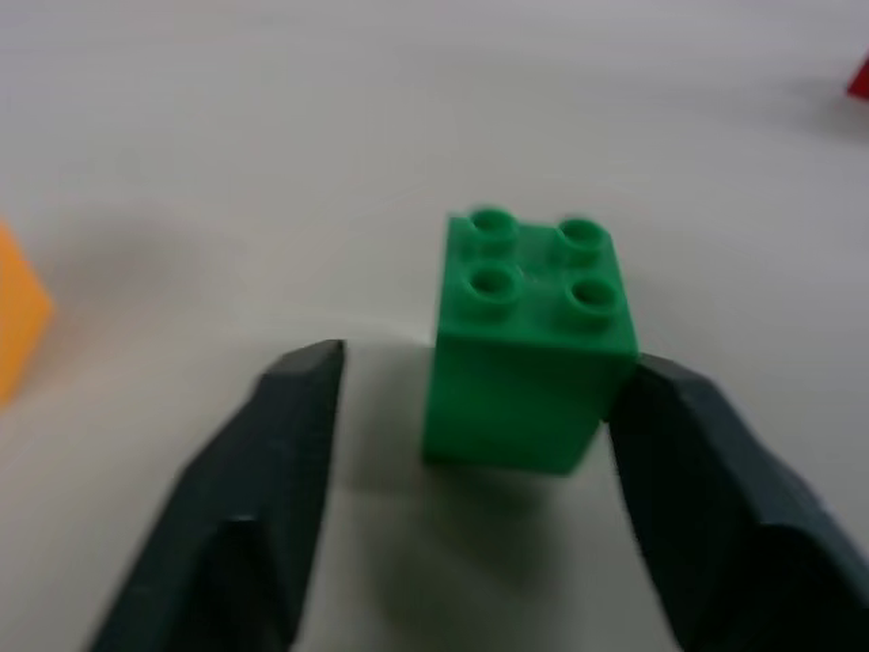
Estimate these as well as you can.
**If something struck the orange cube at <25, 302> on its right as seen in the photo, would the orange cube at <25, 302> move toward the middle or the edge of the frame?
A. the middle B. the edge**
B.

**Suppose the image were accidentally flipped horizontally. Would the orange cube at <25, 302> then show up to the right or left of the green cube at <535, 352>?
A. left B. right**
B.

